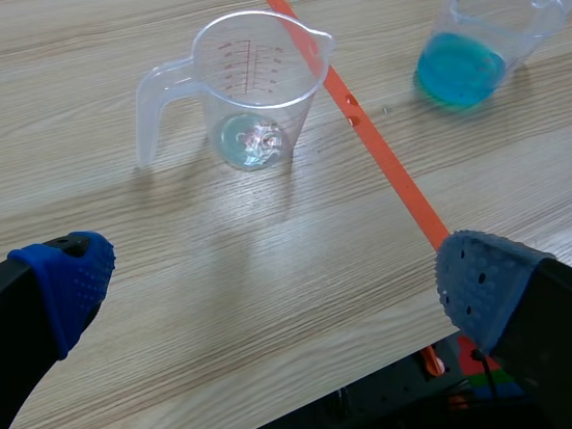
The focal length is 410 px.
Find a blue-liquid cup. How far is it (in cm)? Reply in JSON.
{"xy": [475, 43], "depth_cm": 33.0}
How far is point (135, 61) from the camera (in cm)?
39.0
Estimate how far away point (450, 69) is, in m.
0.36
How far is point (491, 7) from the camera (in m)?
0.37
